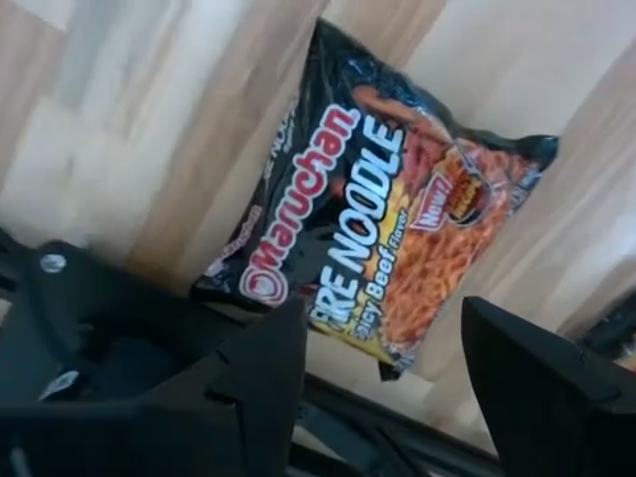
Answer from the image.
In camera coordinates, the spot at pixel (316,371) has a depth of 25.3 cm.
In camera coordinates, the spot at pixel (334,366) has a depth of 25.7 cm.
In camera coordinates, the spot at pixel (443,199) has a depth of 17.7 cm.
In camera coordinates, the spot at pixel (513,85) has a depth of 20.2 cm.
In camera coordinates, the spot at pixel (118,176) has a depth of 20.5 cm.
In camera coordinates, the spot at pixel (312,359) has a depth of 24.9 cm.
